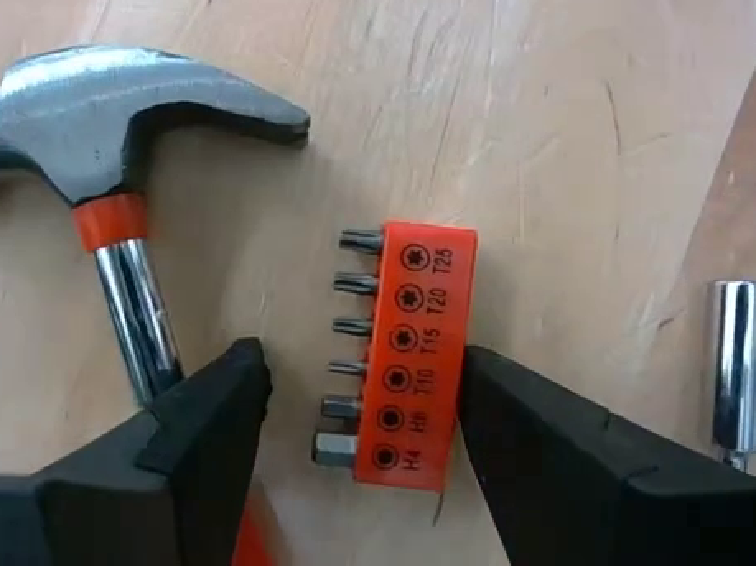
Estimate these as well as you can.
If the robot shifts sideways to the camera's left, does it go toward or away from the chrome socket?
away from
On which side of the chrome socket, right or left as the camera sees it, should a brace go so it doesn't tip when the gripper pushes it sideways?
right
